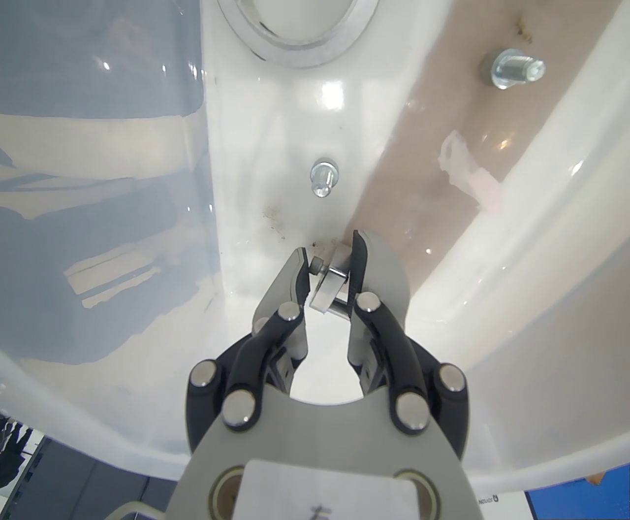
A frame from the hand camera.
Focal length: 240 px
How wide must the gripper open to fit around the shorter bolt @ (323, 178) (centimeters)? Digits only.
1.3
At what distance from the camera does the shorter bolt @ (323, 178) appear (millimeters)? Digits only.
110
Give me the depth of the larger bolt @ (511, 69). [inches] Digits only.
2.9
